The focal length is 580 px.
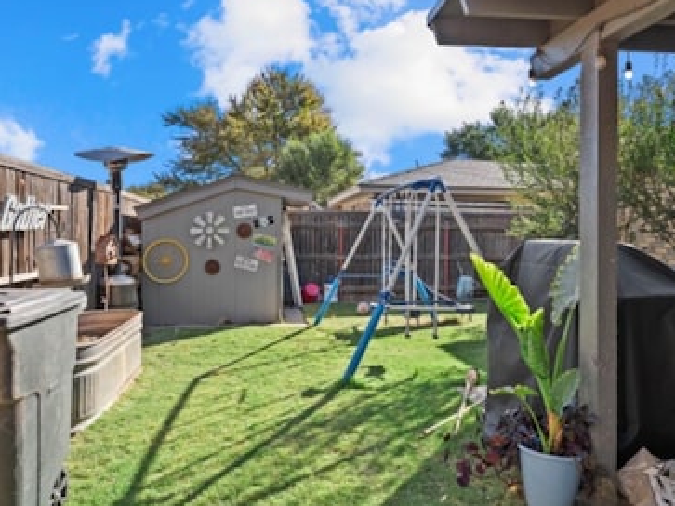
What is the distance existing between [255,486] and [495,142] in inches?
281

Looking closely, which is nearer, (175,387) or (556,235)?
(175,387)

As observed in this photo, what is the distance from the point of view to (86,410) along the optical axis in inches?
183

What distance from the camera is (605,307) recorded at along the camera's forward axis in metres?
3.04

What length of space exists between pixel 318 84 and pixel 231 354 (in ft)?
86.8

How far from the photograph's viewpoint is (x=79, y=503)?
3370mm

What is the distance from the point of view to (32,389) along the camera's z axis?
110 inches

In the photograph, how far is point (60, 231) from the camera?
6783 mm

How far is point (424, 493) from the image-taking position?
11.1 feet

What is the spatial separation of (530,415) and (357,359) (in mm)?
2723

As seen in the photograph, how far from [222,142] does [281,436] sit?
27.2 m

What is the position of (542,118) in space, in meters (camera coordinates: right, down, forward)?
(2.98, -1.96, 8.29)

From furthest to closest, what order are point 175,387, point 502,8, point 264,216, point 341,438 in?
point 264,216, point 175,387, point 341,438, point 502,8

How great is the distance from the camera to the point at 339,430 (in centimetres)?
449

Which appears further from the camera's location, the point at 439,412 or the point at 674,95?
the point at 674,95

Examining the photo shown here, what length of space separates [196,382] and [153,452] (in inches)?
75.1

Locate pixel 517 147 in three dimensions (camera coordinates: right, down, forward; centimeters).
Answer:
(268, -155, 845)

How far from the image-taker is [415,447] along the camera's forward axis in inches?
162

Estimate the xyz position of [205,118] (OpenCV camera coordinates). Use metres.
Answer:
(-6.81, -6.99, 30.54)

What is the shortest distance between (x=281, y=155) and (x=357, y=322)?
19435mm

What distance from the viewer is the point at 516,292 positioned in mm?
3176

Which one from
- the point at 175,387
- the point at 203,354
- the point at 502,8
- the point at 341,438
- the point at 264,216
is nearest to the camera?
the point at 502,8
